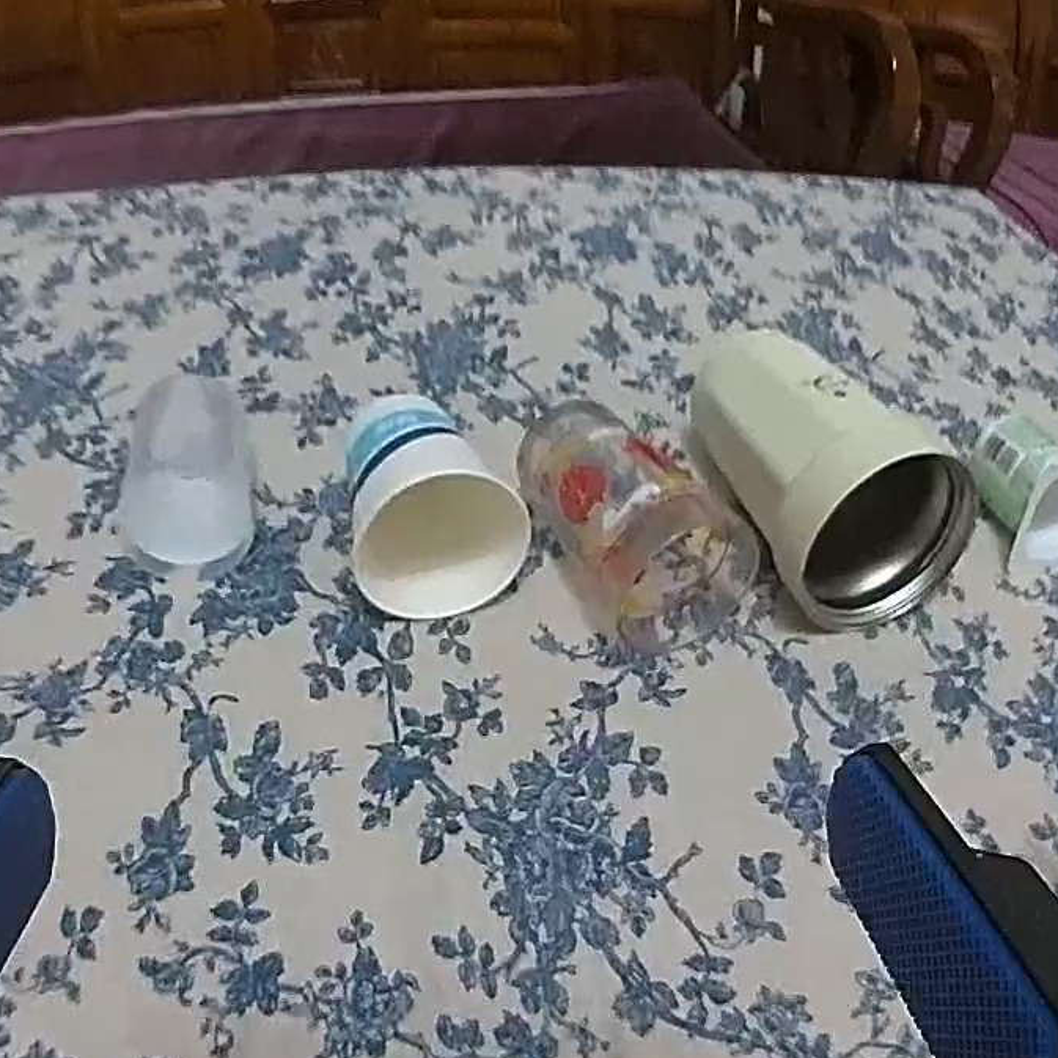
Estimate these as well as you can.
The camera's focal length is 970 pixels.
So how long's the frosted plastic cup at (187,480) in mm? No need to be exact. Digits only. 88
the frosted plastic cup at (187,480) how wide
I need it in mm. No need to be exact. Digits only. 54
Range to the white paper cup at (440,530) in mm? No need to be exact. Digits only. 380
